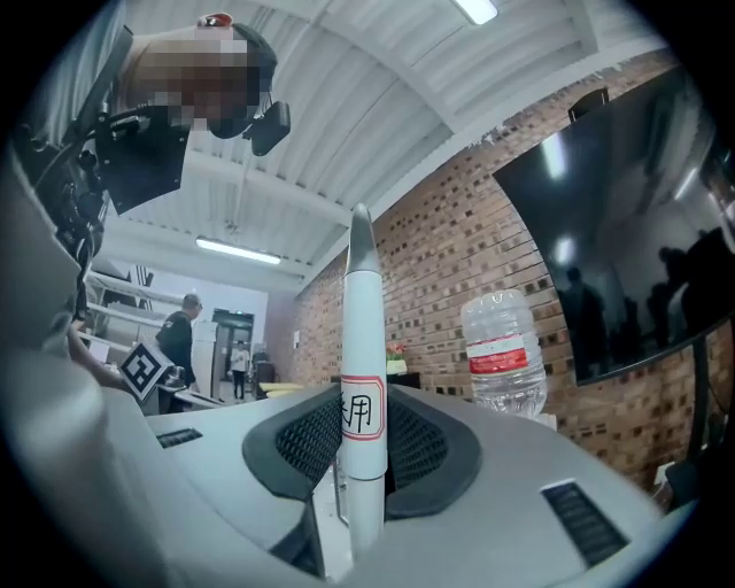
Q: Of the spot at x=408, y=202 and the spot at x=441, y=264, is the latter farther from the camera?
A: No.
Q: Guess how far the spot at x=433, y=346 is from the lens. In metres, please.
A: 1.01 m.
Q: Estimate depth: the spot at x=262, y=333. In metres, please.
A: 4.26 m.
